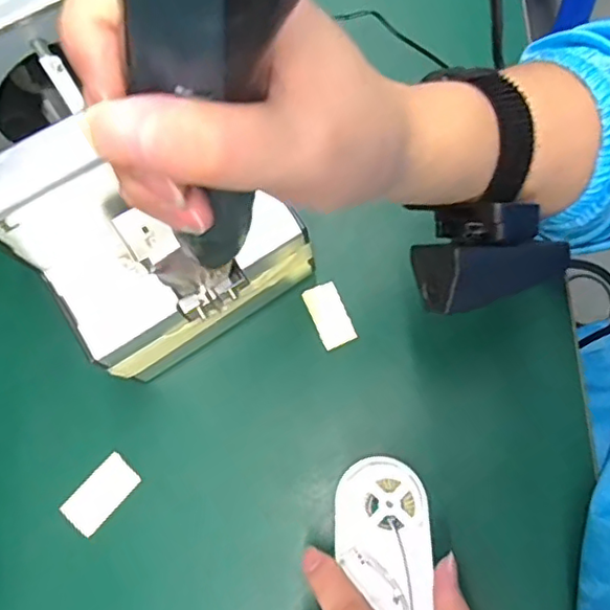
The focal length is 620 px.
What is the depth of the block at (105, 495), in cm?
35.5
